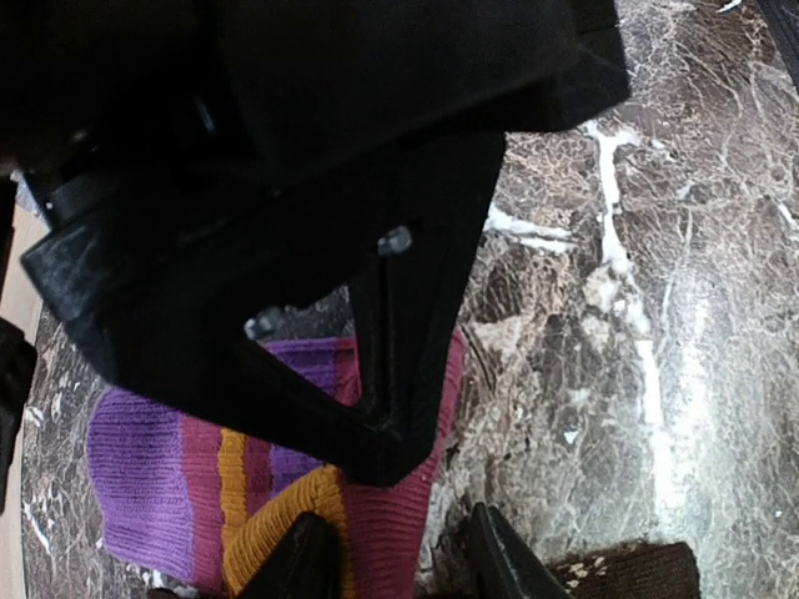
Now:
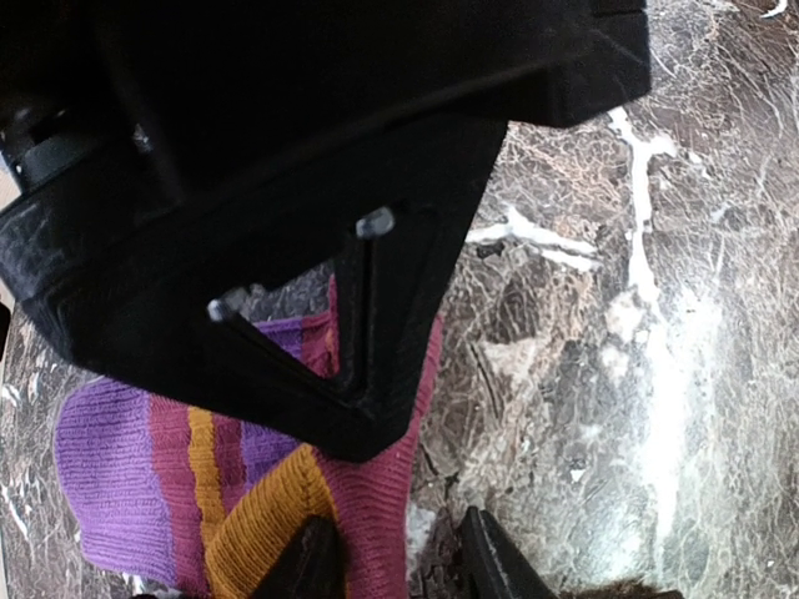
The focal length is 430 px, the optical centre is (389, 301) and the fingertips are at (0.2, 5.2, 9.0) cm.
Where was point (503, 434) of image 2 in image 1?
[497, 404]
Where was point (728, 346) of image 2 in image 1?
[705, 307]
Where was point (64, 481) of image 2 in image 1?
[93, 474]
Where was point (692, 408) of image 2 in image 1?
[676, 366]
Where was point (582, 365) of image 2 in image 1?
[565, 335]
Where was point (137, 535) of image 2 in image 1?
[159, 532]
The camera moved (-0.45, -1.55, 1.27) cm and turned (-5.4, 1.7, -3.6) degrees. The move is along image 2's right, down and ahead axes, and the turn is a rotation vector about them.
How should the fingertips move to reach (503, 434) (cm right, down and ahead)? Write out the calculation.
In image 1: (497, 404)
Lens distortion: small
Without the rotation = (497, 404) rotated by (5.4, -1.7, 3.6) degrees = (476, 367)
Parallax in y = 367 - 434 = -67 px
Pixels from centre = 367 - 301 = 66 px
Depth = (focal length * move down - pixels from centre * move ahead) / parallax = (430 * (-1.55) - 66 * 1.27) / (-67) = (-666.5 - 83.82) / (-67) = -750.32 / (-67) = 11.2 cm
Right of the camera: about 3.2 cm
Down from the camera: about 3.7 cm
Offset = (right, down, depth) - fingertips = (3.2, 3.7, 11.2) - (0.2, 5.2, 9.0) = (3.0, -1.5, 2.2) cm
Between the fingers? no
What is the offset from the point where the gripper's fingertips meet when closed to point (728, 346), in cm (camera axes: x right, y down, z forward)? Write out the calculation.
In image 1: (705, 307)
Lens distortion: too large to triangulate
Depth: about 9.6 cm
Right of the camera: about 9.8 cm
Down from the camera: about 1.3 cm
Offset = (right, down, depth) - fingertips = (9.8, 1.3, 9.6) - (0.2, 5.2, 9.0) = (9.6, -3.9, 0.6) cm
Between the fingers? no
